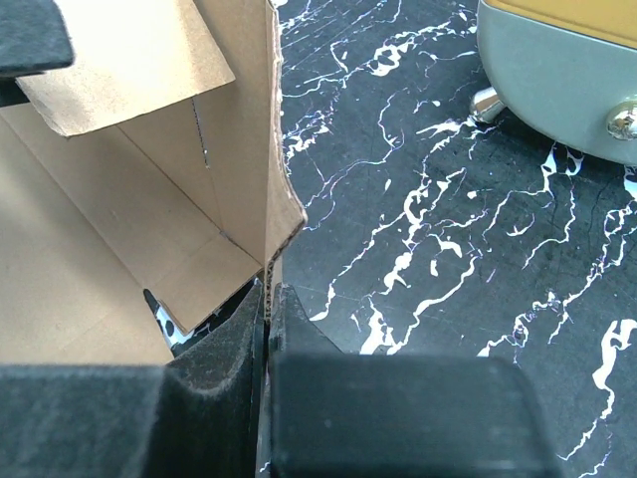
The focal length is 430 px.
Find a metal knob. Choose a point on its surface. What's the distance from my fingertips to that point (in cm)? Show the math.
Where the fingertips would meet: pixel (270, 294), depth: about 14.9 cm
Metal knob: pixel (631, 115), depth: about 25.4 cm
Forward = object depth - fingertip depth = 25.4 - 14.9 = 10.5 cm
Right of the fingertips: about 20.9 cm
Down from the fingertips: about -9.4 cm
Straight-line distance = sqrt(forward^2 + right^2 + down^2) = sqrt(10.5^2 + 20.9^2 + (-9.4)^2) = 25.2 cm
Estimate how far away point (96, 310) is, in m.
0.253
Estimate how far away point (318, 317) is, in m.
0.257
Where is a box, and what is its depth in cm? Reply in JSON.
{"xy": [42, 216], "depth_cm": 28.2}
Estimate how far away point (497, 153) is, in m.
0.322
